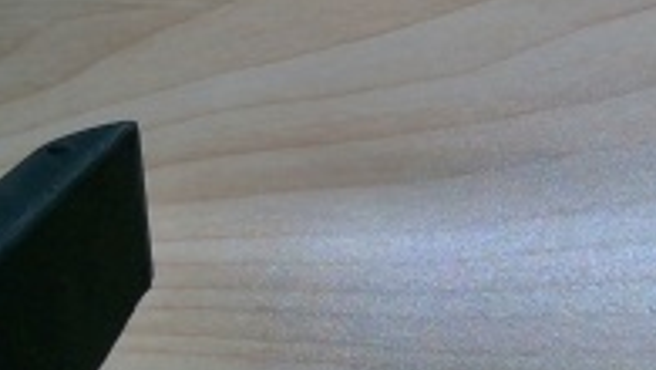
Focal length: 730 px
Question: how far behind pixel <112, 176>, depth-wise, is pixel <489, 193>?
(A) 0.014 metres
(B) 0.007 metres
(C) 0.047 metres
(D) 0.026 metres
Answer: D

Question: depth of pixel <499, 216>
(A) 0.395 metres
(B) 0.821 metres
(C) 0.190 metres
(D) 0.092 metres
Answer: D

Question: What's the depth of pixel <351, 314> in this frame?
(A) 0.044 metres
(B) 0.193 metres
(C) 0.092 metres
(D) 0.403 metres
Answer: C

Question: How far away does pixel <573, 321> sit from the point where this was shot?
(A) 0.130 metres
(B) 0.082 metres
Answer: B

Question: How far from the camera would you say pixel <597, 159> is?
(A) 0.174 metres
(B) 0.091 metres
(C) 0.025 metres
(D) 0.047 metres
Answer: B

Question: How far back from the lens is pixel <513, 230>?
(A) 0.036 metres
(B) 0.057 metres
(C) 0.090 metres
(D) 0.023 metres
Answer: C

Question: Measure pixel <499, 216> to pixel <489, 193>, straight line.
Answer: 0.004 metres

